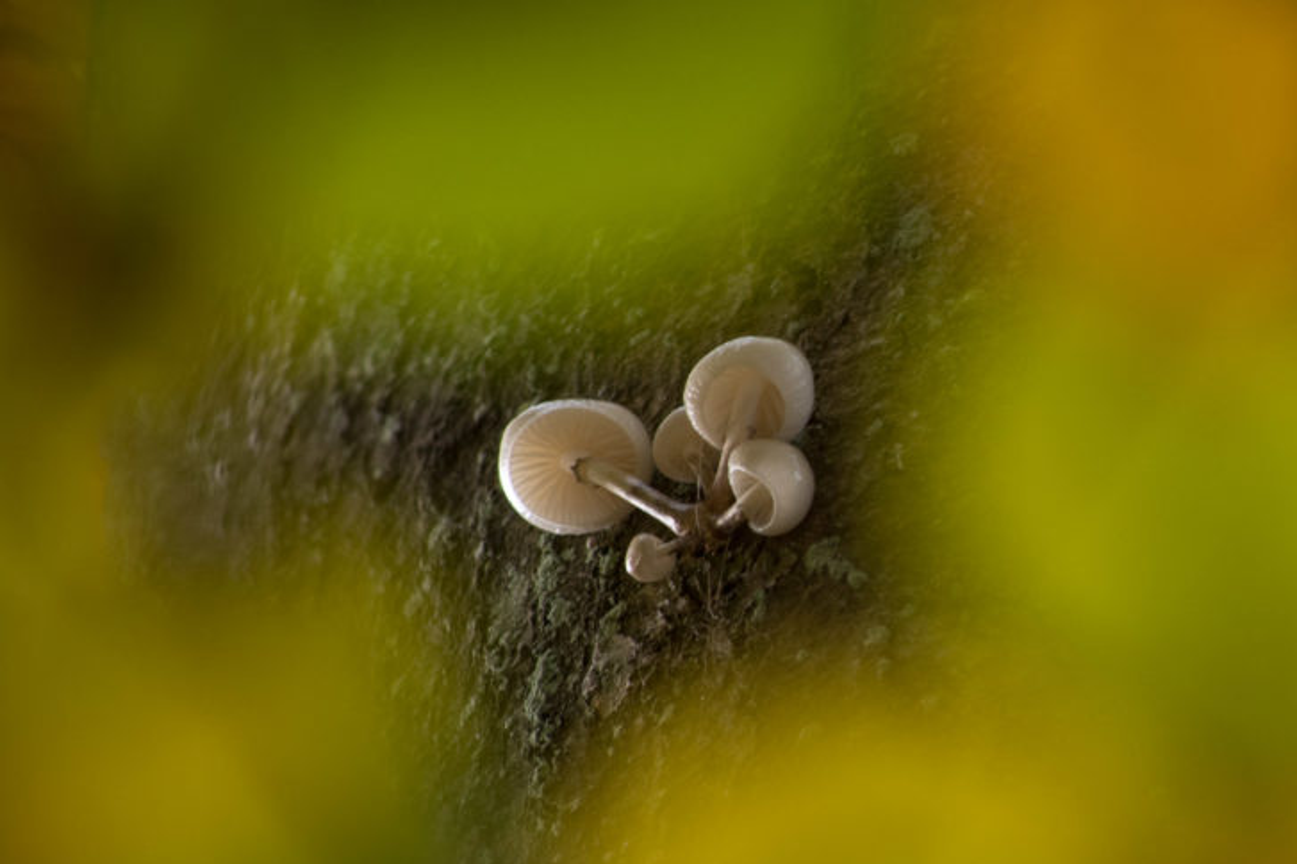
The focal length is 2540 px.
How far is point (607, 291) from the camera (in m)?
0.786
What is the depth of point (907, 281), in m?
0.733
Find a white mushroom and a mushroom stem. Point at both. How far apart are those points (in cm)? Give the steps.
White mushroom: pixel (584, 468), depth ≈ 72.0 cm
Mushroom stem: pixel (735, 440), depth ≈ 70.4 cm
Offset in the image plane ≈ 4.5 cm
Depth offset = 72.0 - 70.4 = 1.6 cm
Total distance = √(offset in the image plane² + depth offset²) = √(4.5² + 1.6²) = 4.8 cm
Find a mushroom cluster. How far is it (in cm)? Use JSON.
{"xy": [684, 447], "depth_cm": 72.6}
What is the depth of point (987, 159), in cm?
74.1
